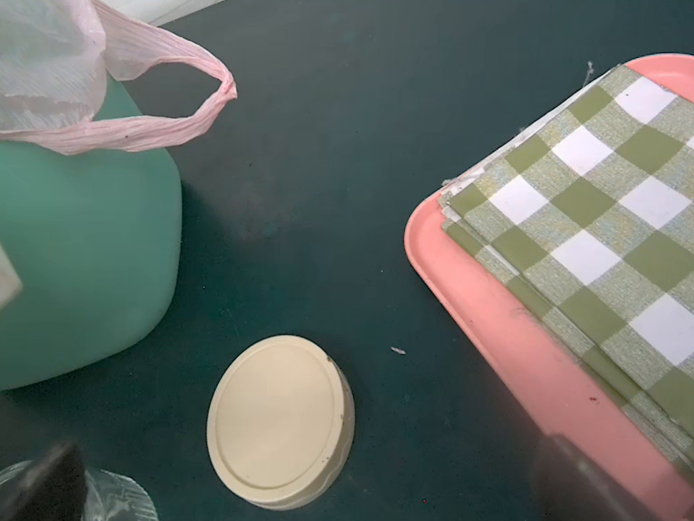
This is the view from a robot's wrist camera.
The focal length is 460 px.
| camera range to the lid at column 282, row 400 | 25.2 centimetres |
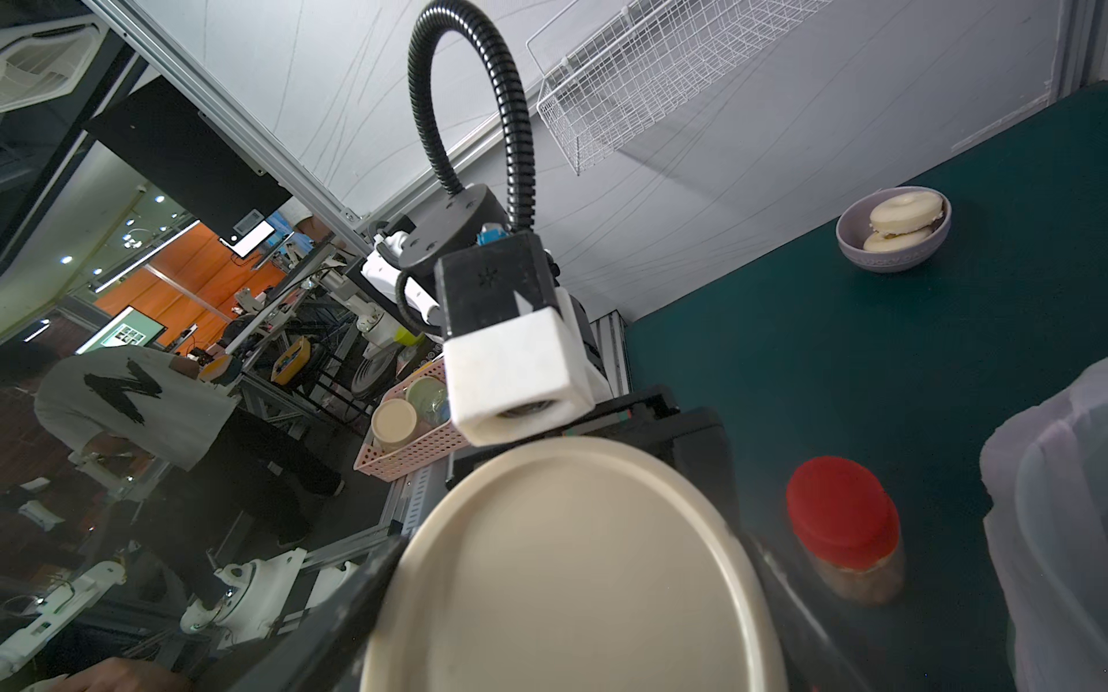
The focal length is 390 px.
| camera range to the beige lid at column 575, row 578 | 9.4 centimetres |
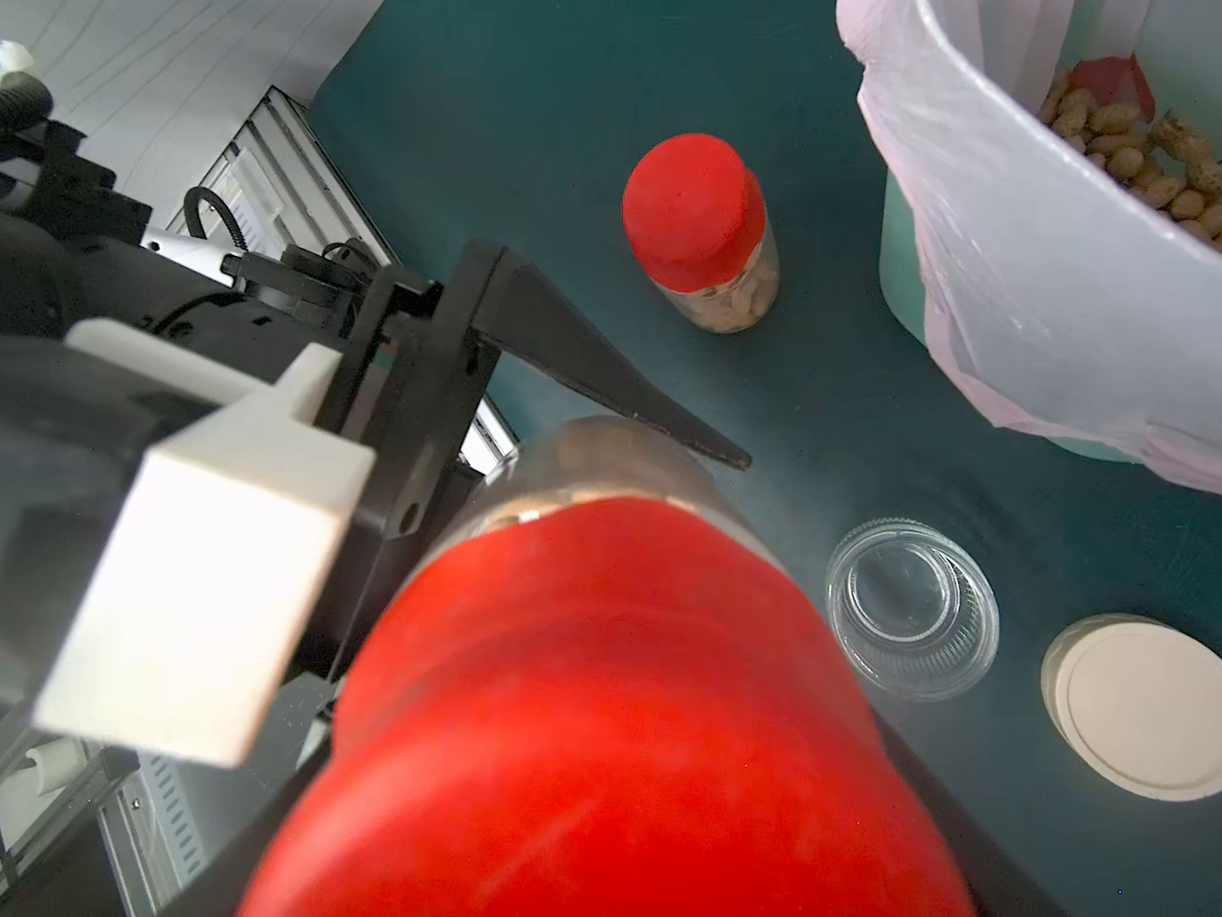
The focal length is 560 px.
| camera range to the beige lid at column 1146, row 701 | 28.5 centimetres |
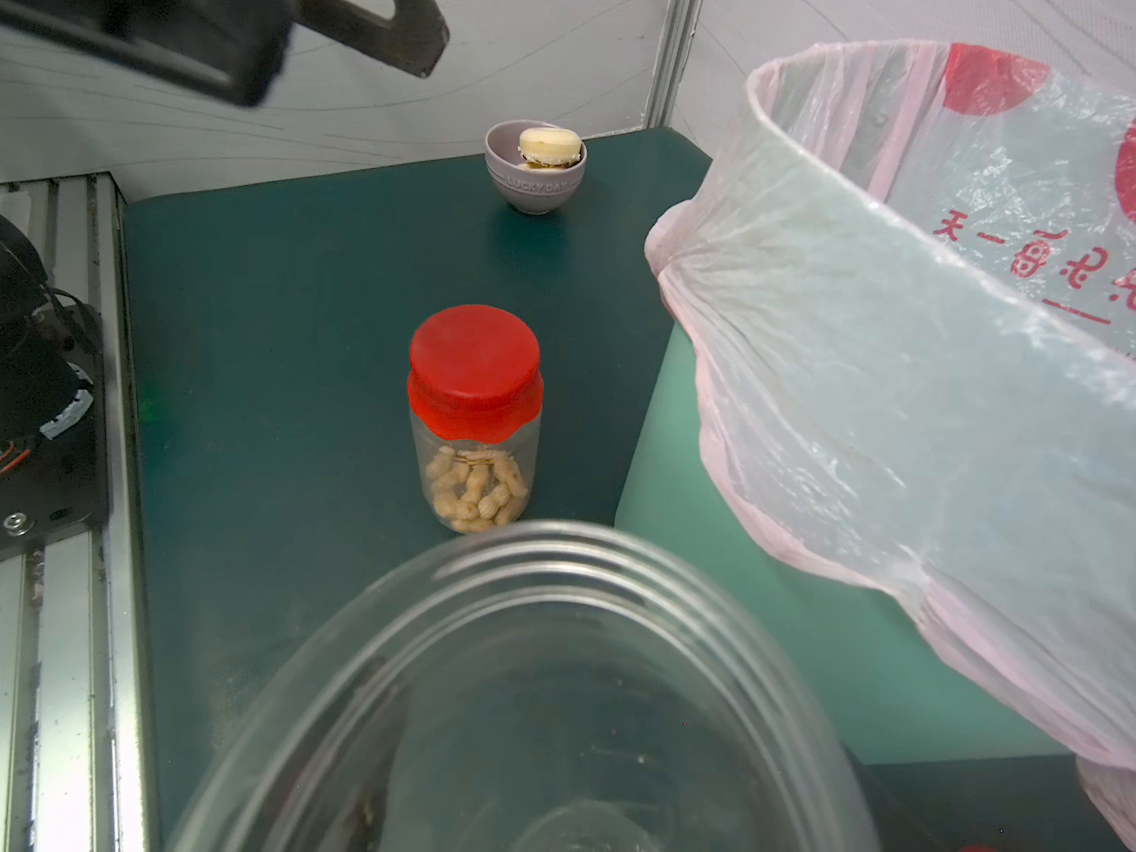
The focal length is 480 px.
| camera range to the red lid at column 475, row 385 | 23.1 centimetres |
